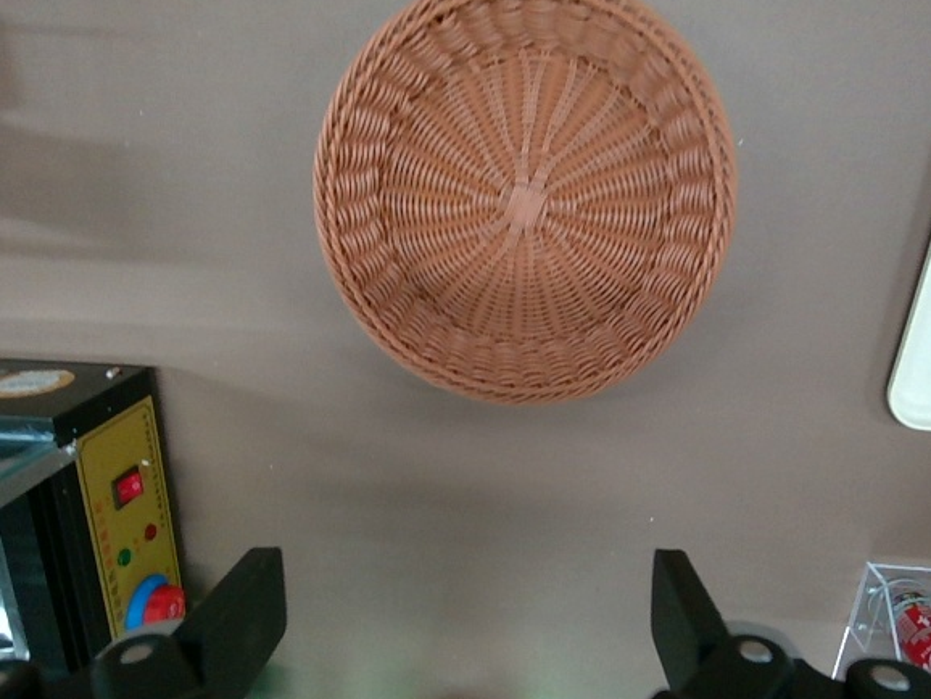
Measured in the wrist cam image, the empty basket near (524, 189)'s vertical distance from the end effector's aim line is 12.6cm up.
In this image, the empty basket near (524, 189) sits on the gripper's right.
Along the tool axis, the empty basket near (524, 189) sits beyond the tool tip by 33.1cm.
